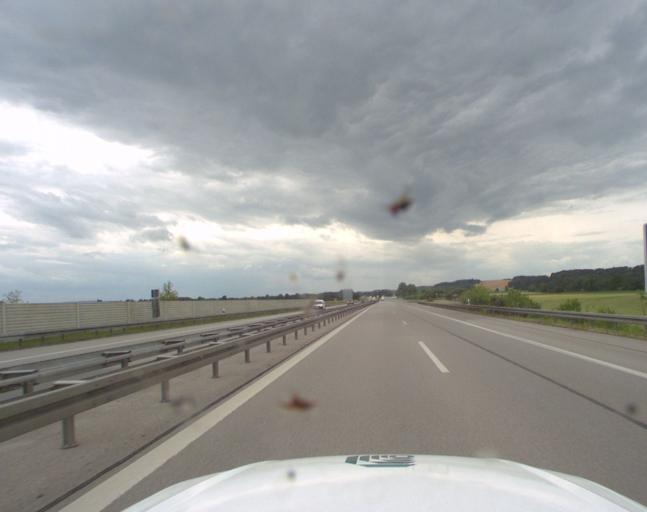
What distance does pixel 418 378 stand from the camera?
7533mm

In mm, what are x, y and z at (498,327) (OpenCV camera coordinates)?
(8309, 3320, 18804)

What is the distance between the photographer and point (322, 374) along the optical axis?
841 cm

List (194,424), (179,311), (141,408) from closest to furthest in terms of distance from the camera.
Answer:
(194,424) < (141,408) < (179,311)

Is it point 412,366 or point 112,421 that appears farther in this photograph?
point 412,366

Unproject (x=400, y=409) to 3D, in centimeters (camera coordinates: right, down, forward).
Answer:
(106, 204, 543)

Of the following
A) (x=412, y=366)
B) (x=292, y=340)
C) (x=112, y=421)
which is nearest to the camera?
(x=112, y=421)

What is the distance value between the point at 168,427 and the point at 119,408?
5.05 feet

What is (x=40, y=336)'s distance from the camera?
76.1 feet

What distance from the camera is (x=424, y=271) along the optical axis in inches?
1060

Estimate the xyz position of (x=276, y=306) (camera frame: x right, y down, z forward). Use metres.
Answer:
(-7.47, 8.47, 71.49)

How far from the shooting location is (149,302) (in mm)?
36070

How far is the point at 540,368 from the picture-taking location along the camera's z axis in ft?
26.5

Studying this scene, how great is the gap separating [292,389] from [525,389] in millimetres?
3822

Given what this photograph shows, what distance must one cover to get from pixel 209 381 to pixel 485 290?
42427 millimetres

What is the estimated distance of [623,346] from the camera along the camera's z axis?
1094 cm

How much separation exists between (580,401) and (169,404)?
6.00 m

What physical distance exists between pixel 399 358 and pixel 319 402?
14.9 feet

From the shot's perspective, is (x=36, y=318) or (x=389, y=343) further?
(x=36, y=318)

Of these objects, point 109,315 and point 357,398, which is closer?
point 357,398

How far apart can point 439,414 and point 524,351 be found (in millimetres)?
6961

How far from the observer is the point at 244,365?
9.87 meters

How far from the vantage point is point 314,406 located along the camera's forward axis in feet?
19.0
